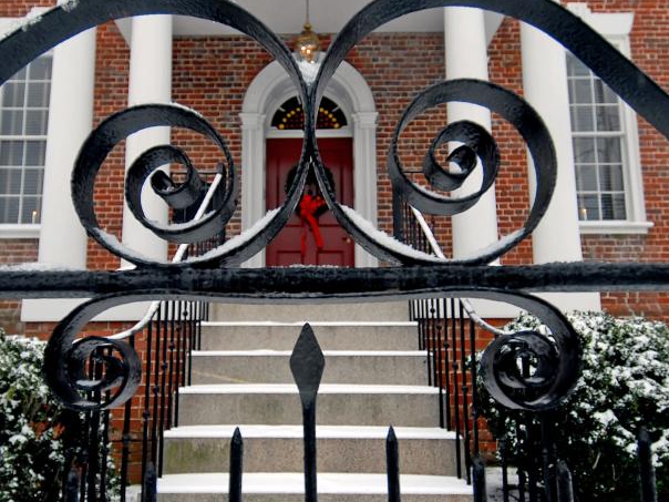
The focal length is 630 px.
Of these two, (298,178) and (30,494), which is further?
(30,494)

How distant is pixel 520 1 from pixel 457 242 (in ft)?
17.5

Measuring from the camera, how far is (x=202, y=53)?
940cm

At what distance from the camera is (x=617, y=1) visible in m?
9.19

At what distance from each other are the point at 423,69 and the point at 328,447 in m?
6.99

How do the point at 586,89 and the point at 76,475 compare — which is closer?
the point at 76,475

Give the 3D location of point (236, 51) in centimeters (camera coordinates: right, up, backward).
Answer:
(-147, 297, -942)

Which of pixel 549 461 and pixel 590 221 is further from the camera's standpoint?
pixel 590 221

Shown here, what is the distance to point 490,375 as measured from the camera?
98 cm

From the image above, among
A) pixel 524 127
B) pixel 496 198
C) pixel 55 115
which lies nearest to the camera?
pixel 524 127

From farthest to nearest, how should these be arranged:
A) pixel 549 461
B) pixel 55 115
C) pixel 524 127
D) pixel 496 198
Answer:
pixel 496 198 > pixel 55 115 > pixel 549 461 > pixel 524 127

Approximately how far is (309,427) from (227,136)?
8632 millimetres

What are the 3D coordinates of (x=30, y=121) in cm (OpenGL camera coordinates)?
(-438, 186, -897)

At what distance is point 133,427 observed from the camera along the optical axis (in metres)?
5.76

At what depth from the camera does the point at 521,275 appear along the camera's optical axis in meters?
0.88

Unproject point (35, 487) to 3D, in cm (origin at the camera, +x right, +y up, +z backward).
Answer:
(-166, -131, -339)

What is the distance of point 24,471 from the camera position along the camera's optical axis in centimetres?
332

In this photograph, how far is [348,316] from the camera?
605 centimetres

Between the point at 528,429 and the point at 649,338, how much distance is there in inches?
79.4

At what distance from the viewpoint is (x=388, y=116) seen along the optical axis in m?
9.31

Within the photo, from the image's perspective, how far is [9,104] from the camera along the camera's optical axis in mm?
8957

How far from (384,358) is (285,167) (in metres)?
5.42

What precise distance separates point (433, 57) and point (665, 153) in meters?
3.51
